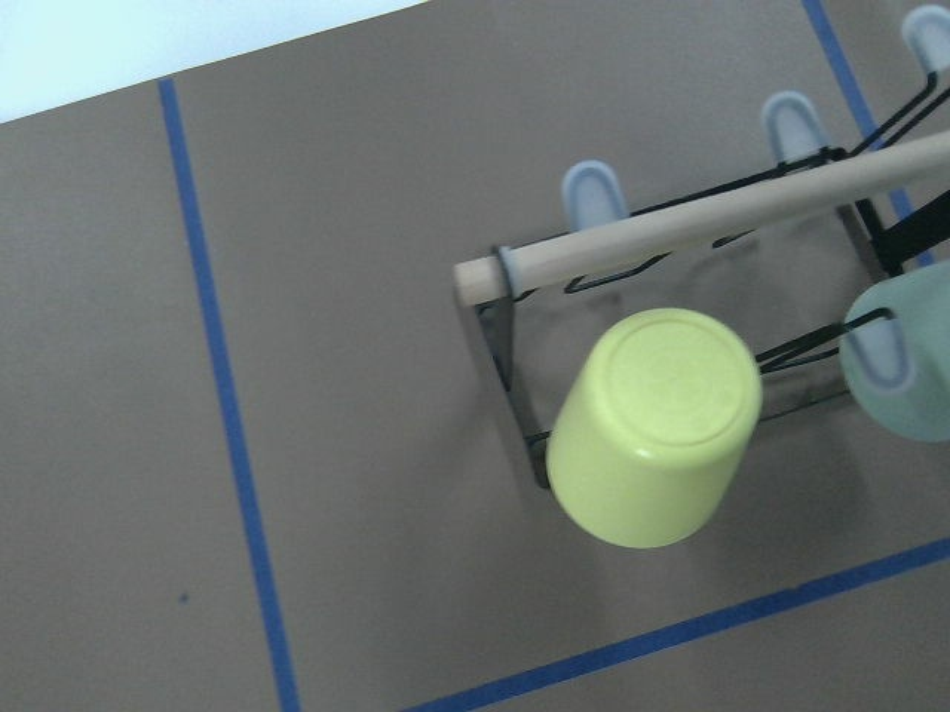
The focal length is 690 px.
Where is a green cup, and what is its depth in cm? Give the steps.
Position in the image: (658, 419)
Endpoints: (573, 387), (735, 468)
Apparent size = √((735 - 573)² + (468 - 387)²) = 181 px
Actual size ≈ 5.9 cm
Depth = focal length · actual size / apparent size = 690 · 5.9 / 181 = 22.5 cm
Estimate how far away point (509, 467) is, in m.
0.378
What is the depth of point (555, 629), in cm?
36.3
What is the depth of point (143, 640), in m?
0.369
